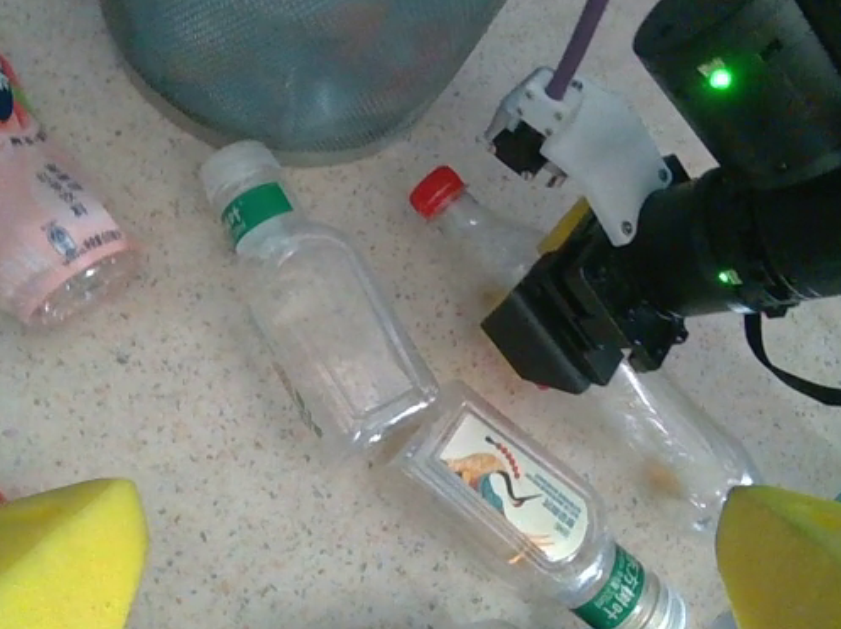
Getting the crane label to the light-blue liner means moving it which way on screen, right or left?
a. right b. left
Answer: b
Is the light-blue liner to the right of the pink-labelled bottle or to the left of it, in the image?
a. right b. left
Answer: a
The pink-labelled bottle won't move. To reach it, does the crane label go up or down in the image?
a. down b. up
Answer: b
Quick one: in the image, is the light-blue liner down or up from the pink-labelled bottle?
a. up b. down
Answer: a
